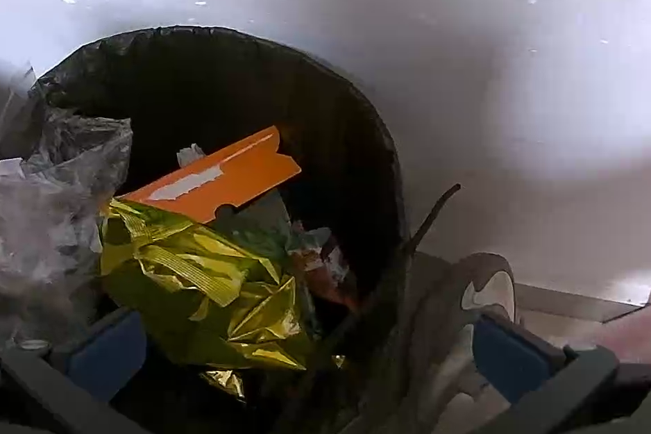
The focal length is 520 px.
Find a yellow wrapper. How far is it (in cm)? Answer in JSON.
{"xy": [214, 303], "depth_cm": 26.9}
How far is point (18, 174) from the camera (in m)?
0.265
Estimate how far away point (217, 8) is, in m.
0.297
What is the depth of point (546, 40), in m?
0.257
